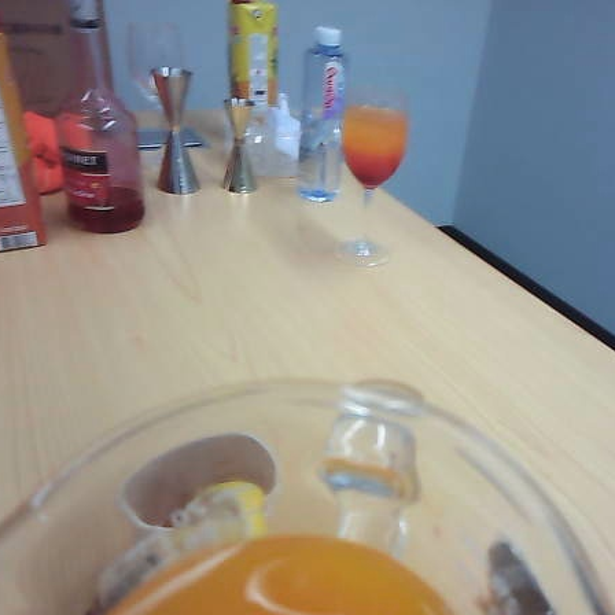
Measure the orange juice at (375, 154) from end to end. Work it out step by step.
Real size ~ 8.8 cm
Opposite edges: (375, 107), (375, 186)
Size in the image = 186 - 107 = 79 px
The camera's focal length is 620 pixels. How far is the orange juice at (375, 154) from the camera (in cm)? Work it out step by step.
Distance from the camera = focal length * real size / size in the image = 620 * 8.8 / 79 = 69.1 cm
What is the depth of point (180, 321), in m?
0.633
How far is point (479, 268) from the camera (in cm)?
81.9
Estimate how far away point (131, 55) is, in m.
0.914
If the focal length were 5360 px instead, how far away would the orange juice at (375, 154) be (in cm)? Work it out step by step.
Distance from the camera = focal length * real size / size in the image = 5360 * 8.8 / 79 = 597.1 cm
